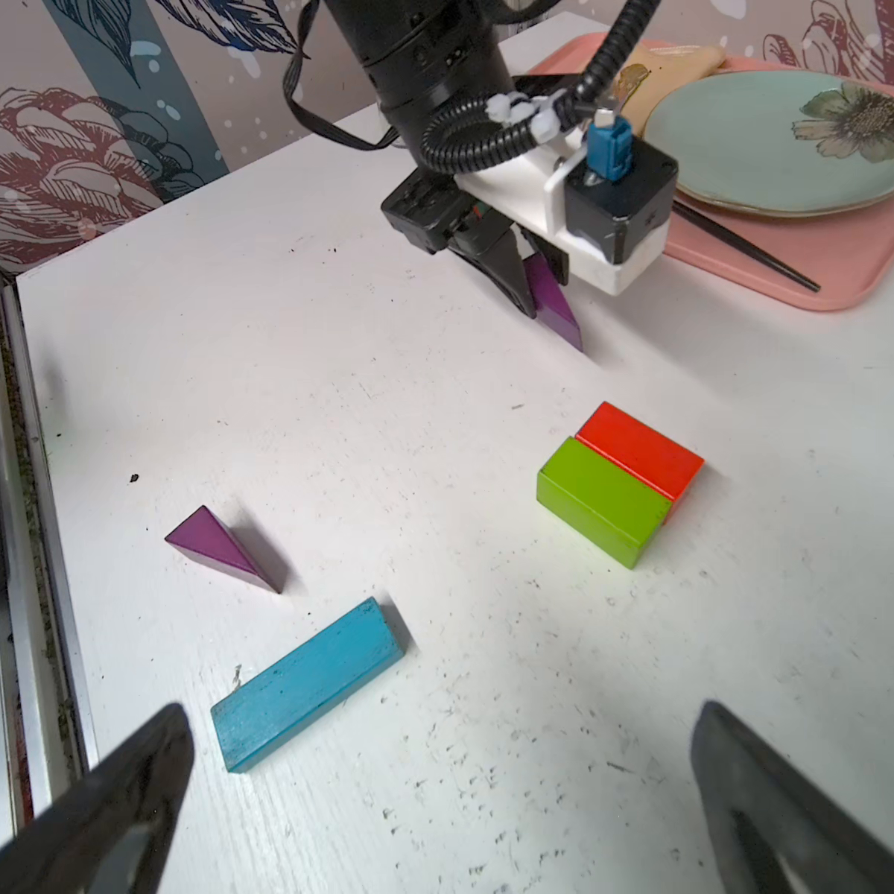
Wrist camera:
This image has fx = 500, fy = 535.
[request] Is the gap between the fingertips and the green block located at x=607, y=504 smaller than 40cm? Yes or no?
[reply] Yes
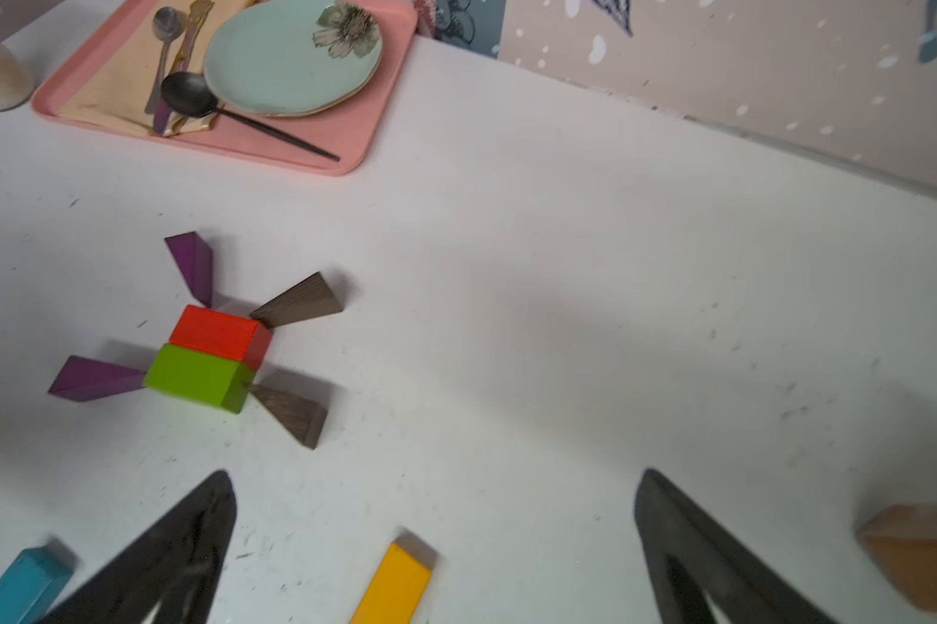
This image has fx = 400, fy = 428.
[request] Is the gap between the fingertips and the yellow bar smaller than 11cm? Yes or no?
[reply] No
